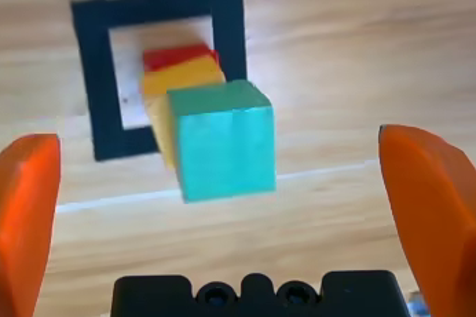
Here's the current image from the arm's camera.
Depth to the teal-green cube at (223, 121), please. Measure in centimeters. The depth is 22.3 cm.
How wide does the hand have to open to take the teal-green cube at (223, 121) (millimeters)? Around 42 mm, I'd say.
